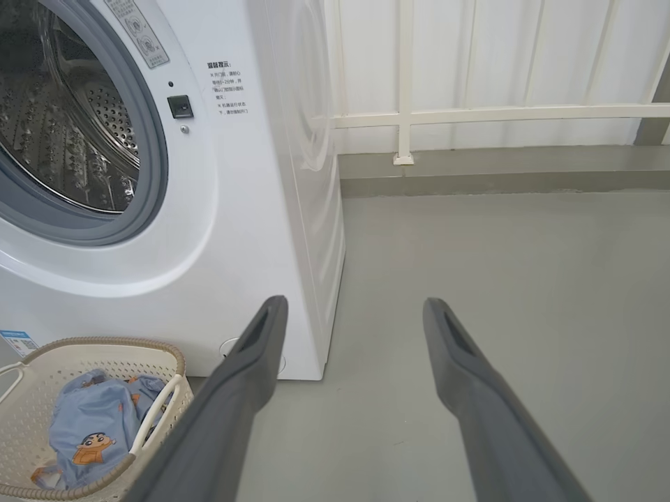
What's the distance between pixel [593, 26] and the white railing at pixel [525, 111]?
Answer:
27 cm
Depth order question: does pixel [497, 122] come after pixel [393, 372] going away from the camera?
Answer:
yes
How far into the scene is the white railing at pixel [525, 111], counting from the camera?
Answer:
104 cm
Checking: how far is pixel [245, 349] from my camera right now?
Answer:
8 cm
